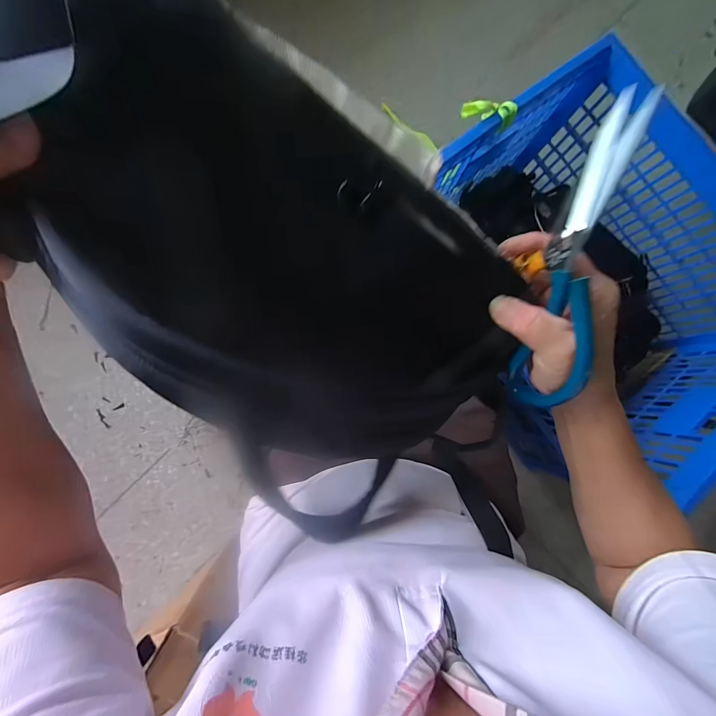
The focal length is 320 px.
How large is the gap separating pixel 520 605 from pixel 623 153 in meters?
1.050

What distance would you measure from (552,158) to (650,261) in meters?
0.412

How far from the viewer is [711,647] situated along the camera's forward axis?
0.623ft

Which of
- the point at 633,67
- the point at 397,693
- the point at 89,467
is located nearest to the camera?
the point at 397,693

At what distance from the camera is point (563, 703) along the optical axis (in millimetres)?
167

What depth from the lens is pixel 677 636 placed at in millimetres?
202

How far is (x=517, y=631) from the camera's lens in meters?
0.205

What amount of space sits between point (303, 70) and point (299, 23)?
1499mm

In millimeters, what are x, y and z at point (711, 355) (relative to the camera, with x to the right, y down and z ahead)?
(975, -7, 885)

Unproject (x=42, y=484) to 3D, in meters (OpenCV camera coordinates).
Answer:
(-0.211, 0.085, 0.215)

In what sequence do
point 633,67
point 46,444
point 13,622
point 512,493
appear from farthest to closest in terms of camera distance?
1. point 633,67
2. point 512,493
3. point 46,444
4. point 13,622

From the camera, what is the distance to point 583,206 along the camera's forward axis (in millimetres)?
174

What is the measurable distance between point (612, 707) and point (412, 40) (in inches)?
65.48

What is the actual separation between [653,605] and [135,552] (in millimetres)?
1178

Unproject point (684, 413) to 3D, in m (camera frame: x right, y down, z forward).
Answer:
(0.816, 0.139, 0.803)

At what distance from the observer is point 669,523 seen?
26.4 centimetres

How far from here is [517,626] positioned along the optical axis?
20.7cm

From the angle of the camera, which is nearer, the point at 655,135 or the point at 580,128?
the point at 655,135

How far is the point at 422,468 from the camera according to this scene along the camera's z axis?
42.0cm

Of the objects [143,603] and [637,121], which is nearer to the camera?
[637,121]

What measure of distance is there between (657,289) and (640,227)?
0.197 meters

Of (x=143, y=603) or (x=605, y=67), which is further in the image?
(x=143, y=603)

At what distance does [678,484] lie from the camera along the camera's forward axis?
681mm
